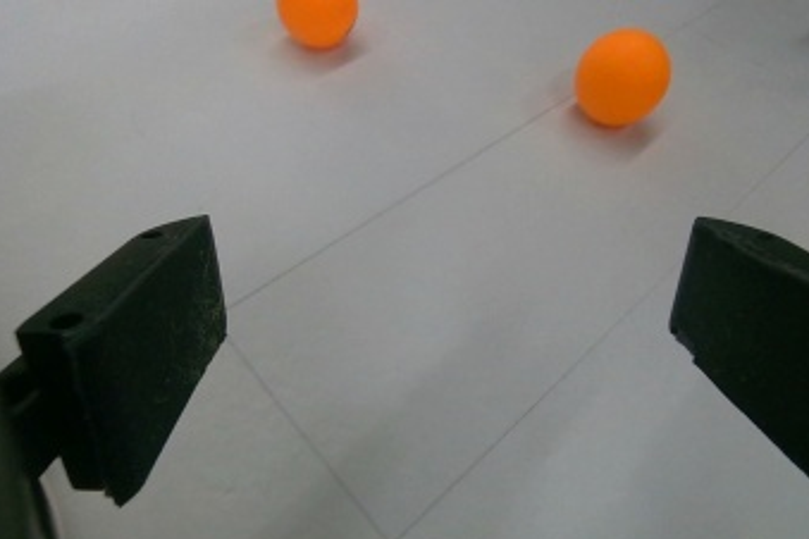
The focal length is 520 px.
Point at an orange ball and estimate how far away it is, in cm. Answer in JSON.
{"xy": [624, 67], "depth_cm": 21.4}
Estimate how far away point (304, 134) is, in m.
0.228
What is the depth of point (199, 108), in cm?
23.4
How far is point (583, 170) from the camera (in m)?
0.226
